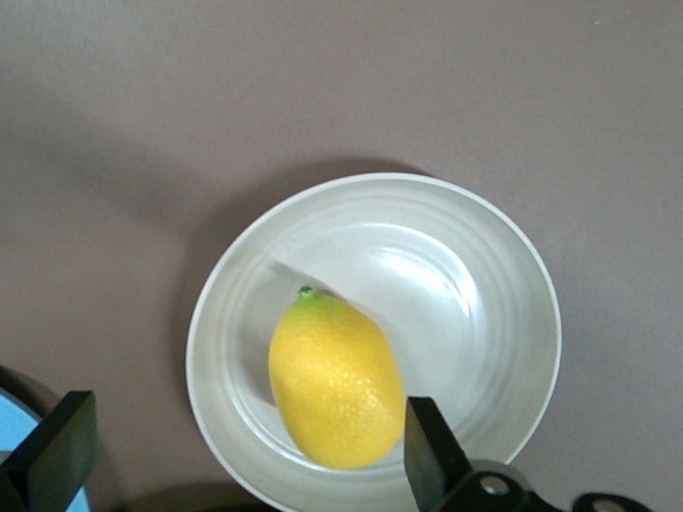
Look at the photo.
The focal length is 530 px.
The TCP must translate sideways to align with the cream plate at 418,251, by 8 centimetres right.
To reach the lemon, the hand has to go right.
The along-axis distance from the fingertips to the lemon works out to 7 centimetres.
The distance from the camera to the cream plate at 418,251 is 28 centimetres.
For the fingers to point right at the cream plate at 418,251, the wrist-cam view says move up.
